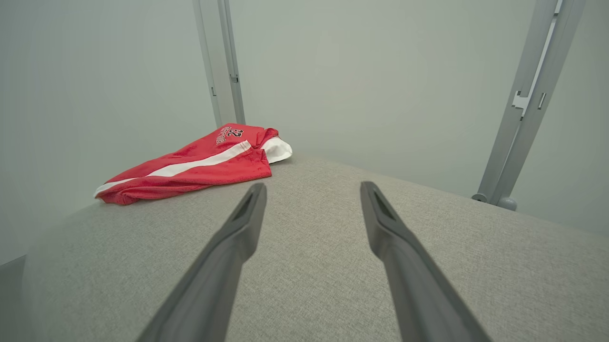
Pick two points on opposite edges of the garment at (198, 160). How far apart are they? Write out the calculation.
Actual span ≈ 30.6 cm
Endpoints: (112, 178), (285, 142)
Span in pixels = √((285 - 112)² + (178 - 142)²) = 177 px
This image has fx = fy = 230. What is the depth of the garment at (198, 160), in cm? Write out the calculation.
Depth = focal length × actual span / span in pixels = 230 × 30.6 / 177 = 39.8 cm
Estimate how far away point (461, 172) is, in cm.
54.8
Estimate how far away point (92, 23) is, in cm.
60.8
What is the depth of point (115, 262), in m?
0.259
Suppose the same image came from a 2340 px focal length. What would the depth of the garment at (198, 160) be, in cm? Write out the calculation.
Depth = focal length × actual span / span in pixels = 2340 × 30.6 / 177 = 404.5 cm
